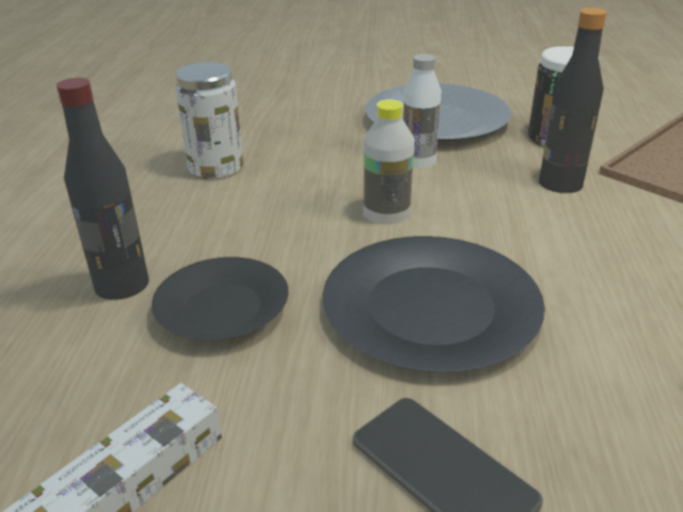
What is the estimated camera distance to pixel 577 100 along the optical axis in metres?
0.839

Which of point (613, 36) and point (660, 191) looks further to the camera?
point (613, 36)

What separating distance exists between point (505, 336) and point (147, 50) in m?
1.112

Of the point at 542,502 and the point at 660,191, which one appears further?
the point at 660,191

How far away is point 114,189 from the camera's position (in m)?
0.668

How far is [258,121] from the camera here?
113.1cm

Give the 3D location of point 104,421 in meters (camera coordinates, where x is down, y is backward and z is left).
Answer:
(0.144, -0.589, 0.206)

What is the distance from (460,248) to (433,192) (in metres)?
0.158

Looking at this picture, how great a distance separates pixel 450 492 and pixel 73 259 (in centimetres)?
51.9

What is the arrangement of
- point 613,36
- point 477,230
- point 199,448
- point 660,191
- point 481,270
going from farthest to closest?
point 613,36
point 660,191
point 477,230
point 481,270
point 199,448

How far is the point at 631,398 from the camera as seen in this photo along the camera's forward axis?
0.603m

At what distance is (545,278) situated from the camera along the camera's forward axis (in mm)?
753

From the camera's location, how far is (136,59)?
1408 millimetres

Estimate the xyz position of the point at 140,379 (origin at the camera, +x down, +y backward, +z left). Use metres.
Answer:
(0.115, -0.631, 0.188)

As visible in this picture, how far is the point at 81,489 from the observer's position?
48.6 cm

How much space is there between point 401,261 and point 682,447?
0.337m

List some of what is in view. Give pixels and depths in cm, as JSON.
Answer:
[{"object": "jar", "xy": [209, 120], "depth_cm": 90.4}, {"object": "bottle", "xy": [387, 166], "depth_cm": 80.7}, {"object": "plate", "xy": [220, 298], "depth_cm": 72.5}]

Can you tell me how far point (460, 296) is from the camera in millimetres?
723
